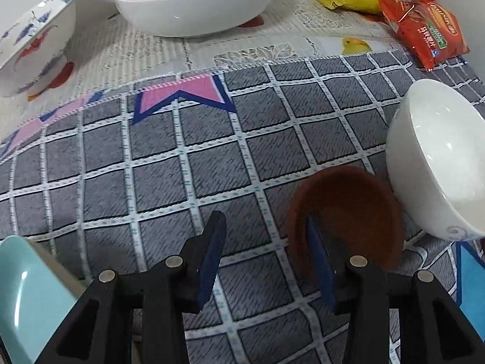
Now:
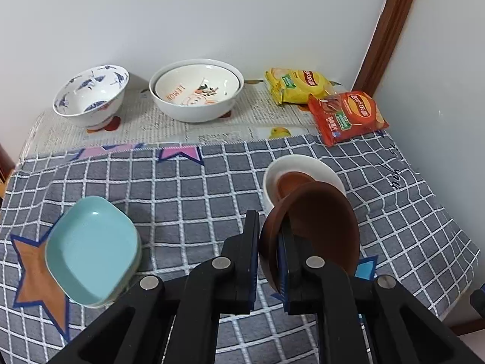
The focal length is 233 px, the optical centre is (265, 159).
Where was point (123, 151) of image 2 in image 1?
[66, 116]
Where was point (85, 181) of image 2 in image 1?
[11, 196]
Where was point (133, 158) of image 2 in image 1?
[84, 124]
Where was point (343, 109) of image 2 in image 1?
[431, 20]
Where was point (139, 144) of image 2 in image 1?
[96, 94]
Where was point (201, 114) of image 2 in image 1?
[215, 11]
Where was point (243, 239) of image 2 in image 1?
on the gripper
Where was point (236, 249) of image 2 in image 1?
on the gripper
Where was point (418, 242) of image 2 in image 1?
out of view
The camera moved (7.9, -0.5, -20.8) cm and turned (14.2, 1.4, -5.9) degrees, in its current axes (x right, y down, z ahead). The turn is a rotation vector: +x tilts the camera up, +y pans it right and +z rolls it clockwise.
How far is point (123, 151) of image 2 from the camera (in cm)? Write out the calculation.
In image 1: (66, 116)
Lens distortion: too large to triangulate
Estimated depth ≈ 35.0 cm
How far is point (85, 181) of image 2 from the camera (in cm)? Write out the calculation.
In image 1: (11, 196)
Lens distortion: too large to triangulate
Estimated depth ≈ 29.7 cm
